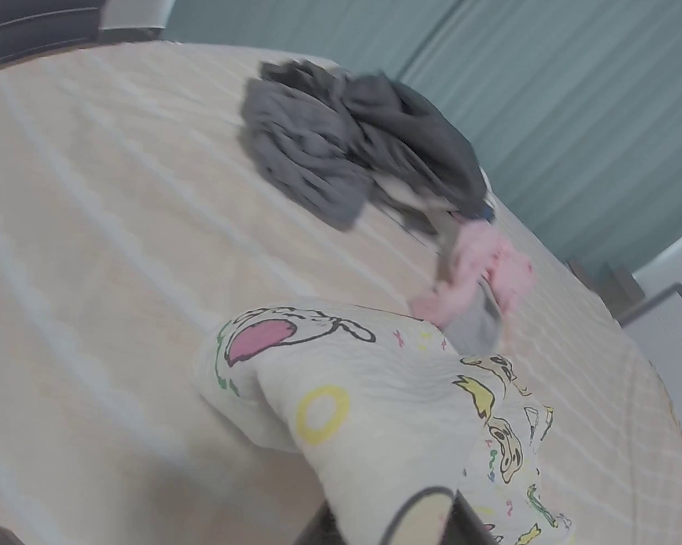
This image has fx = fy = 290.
Query: What is the distance between the camera and point (216, 236) (cm)? Round it. Return JSON.
Result: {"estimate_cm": 24}
Query: What's the depth to point (626, 206) (cm)? Round it. Return JSON.
Result: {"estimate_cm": 107}
Query: What's the camera depth reading for point (596, 117) (cm)? Round it. Return JSON.
Result: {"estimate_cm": 94}
